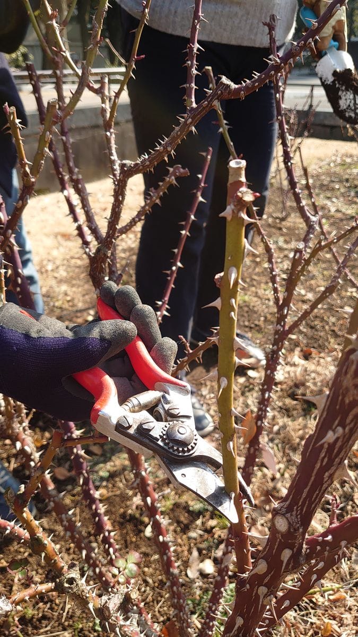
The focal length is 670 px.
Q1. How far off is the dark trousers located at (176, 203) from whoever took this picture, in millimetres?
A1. About 1470mm

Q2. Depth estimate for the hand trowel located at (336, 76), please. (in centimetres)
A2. About 120.2cm

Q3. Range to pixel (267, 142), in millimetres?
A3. About 1589mm

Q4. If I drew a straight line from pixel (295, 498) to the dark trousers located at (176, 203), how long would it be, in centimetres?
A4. About 86.2cm

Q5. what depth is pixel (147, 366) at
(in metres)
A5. About 0.868m

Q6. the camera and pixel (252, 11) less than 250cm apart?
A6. Yes

